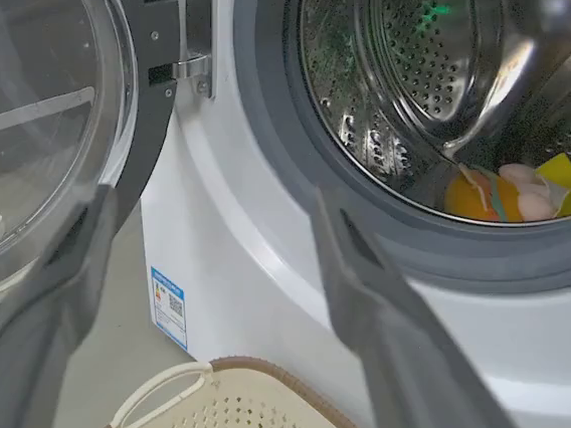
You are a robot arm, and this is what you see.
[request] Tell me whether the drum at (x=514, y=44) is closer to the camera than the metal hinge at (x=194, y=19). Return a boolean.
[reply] False
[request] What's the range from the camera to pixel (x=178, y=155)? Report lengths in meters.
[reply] ~0.522 meters.
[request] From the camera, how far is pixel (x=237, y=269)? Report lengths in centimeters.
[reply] ~53.3 centimeters.
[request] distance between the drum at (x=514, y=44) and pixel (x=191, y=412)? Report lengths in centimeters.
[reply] ~58.3 centimeters.
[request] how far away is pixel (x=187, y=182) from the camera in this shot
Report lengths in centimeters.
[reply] ~53.0 centimeters.
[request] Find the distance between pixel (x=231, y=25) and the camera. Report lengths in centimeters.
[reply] ~42.7 centimeters.
